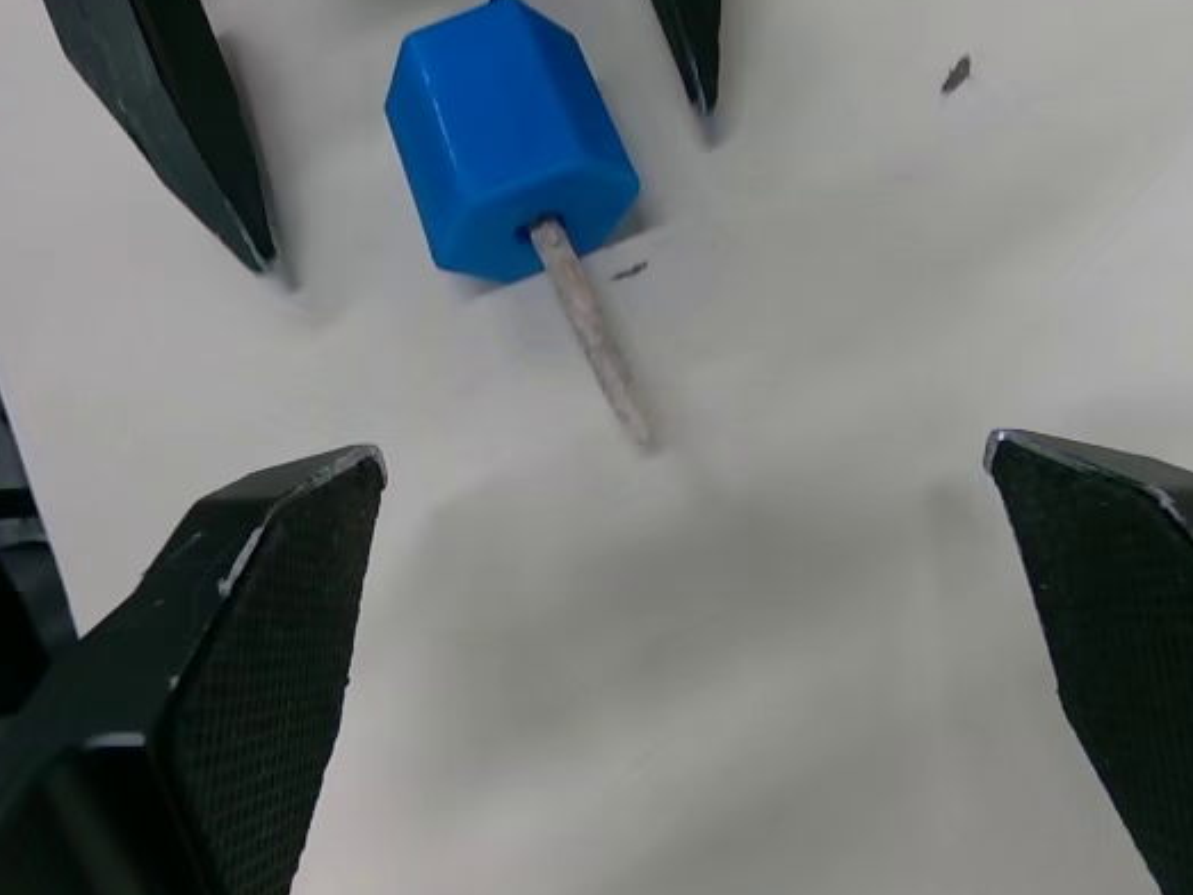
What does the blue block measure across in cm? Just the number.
3.0
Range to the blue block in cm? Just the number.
11.9
